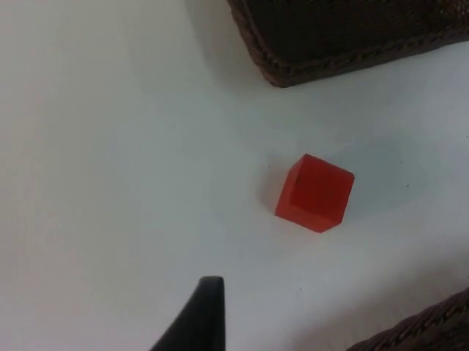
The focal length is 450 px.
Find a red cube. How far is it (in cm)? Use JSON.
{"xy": [313, 200], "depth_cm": 38.3}
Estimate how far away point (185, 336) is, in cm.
8.4
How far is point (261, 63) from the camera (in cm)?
38.9
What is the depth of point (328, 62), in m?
0.398
